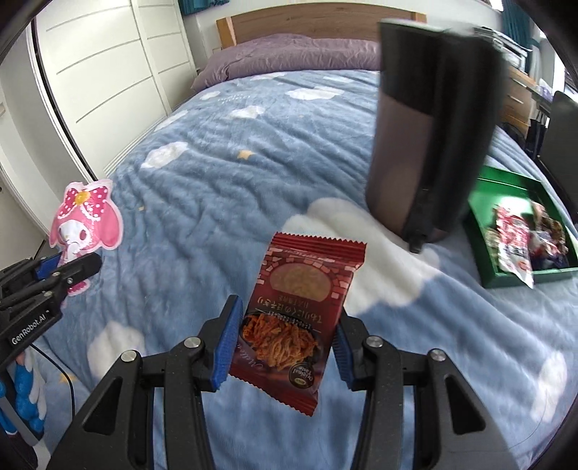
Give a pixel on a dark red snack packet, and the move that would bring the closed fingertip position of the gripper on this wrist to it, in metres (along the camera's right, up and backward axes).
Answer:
(300, 311), offset (0.007, 0.004, 0.028)

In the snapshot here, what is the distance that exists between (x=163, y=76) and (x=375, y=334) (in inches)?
66.12

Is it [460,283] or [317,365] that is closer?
[317,365]

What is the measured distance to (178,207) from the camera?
0.325 m

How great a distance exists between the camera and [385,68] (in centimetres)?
13.5

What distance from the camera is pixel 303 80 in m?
0.697

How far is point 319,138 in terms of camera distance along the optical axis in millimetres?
376

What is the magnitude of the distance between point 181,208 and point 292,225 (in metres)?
0.182

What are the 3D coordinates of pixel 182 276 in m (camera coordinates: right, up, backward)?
(-0.122, -0.042, -0.252)

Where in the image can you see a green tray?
(486,188)

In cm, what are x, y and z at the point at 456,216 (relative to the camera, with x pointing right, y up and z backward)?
(12.9, 1.9, -12.7)

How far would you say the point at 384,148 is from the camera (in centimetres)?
20.0

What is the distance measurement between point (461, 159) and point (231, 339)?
0.160 m

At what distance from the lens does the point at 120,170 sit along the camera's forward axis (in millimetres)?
518

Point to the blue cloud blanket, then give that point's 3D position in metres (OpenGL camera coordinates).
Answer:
(234, 163), at (-0.083, 0.138, -0.366)

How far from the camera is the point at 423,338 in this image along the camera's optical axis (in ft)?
0.536

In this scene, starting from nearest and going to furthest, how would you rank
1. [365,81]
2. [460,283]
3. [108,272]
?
[460,283] < [108,272] < [365,81]

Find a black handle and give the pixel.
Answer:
[462, 132]

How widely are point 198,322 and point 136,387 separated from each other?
17.5cm

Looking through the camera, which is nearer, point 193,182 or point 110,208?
point 110,208

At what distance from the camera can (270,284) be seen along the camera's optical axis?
0.374 ft
